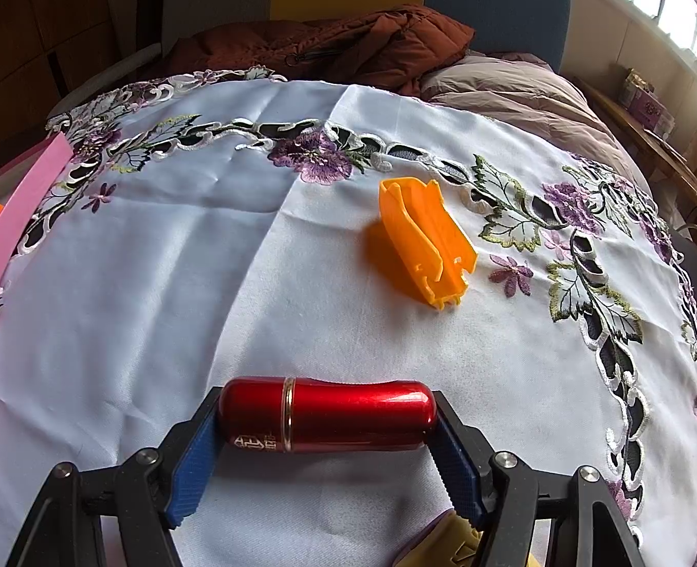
- real distance the point at (307, 381) to the point at (482, 381): 7.7 cm.
- real distance the point at (305, 509) to the point at (238, 528): 2.5 cm.
- depth reading for the point at (469, 230): 17.2 cm.
- viewer distance to the point at (502, 228): 17.7 cm.
- the point at (305, 509) camera depth: 8.7 cm.
- the point at (571, 389) z-depth: 12.3 cm.
- farther of the point at (307, 381) and the point at (482, 381): The point at (482, 381).
- the point at (238, 528) distance to camera: 7.9 cm.
